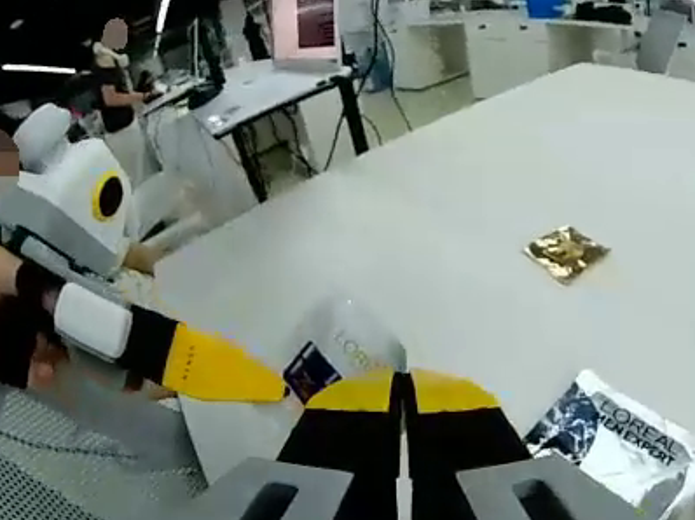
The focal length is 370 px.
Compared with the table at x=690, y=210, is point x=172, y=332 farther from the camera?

no

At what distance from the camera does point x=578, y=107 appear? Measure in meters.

Its depth is about 0.554 meters.

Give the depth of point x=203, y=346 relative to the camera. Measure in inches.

About 5.2 inches.

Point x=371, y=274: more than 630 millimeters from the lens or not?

no

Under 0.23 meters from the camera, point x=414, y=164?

no

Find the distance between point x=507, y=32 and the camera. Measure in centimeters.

It's about 209.5 centimeters away.

